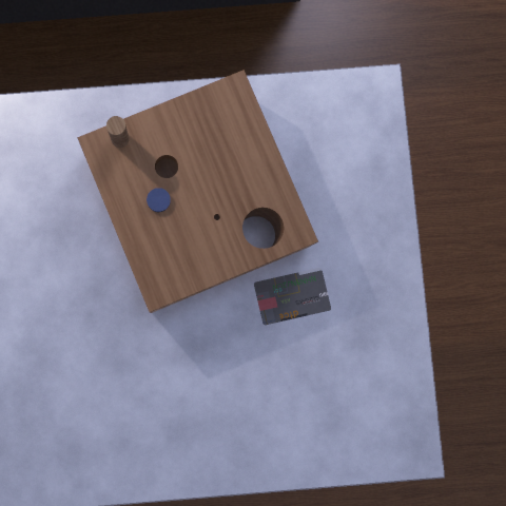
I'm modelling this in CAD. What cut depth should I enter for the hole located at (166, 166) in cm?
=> Approximately 1.9 cm.
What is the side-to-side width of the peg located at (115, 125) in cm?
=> Approximately 2.1 cm.
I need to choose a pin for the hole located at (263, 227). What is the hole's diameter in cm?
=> Approximately 4.7 cm.
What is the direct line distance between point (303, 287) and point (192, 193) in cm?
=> Approximately 18.8 cm.
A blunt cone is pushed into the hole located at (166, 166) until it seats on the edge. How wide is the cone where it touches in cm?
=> Approximately 2.7 cm.
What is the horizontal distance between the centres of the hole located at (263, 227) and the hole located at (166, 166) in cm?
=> Approximately 13.0 cm.
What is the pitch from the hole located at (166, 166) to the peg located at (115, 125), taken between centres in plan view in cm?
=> Approximately 6.2 cm.
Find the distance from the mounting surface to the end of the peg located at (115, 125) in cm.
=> Approximately 6.1 cm.
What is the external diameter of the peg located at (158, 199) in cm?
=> Approximately 2.7 cm.
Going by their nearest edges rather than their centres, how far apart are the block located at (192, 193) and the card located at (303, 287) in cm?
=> Approximately 1.4 cm.
